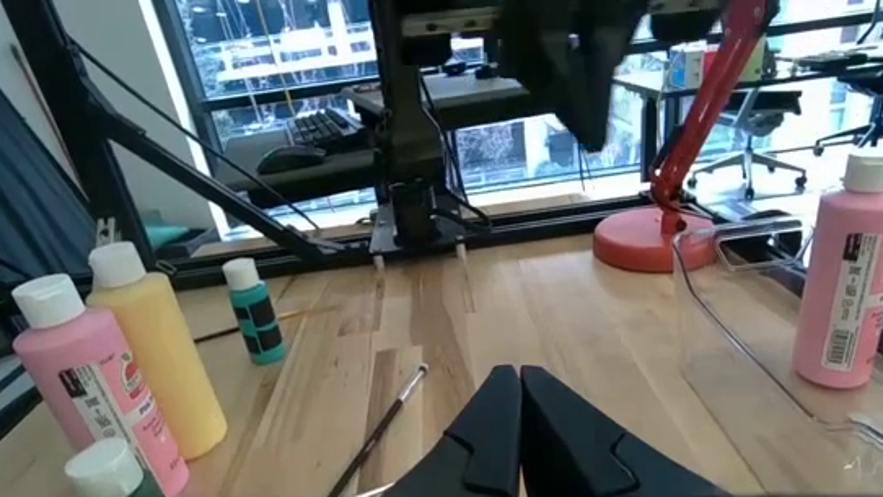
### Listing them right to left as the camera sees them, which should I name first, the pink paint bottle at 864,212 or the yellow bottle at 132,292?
the pink paint bottle

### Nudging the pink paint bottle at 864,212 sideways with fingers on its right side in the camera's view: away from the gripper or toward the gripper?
toward the gripper

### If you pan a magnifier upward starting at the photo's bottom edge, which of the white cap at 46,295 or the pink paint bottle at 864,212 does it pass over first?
the white cap

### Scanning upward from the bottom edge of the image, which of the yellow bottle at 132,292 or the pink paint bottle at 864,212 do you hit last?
the pink paint bottle

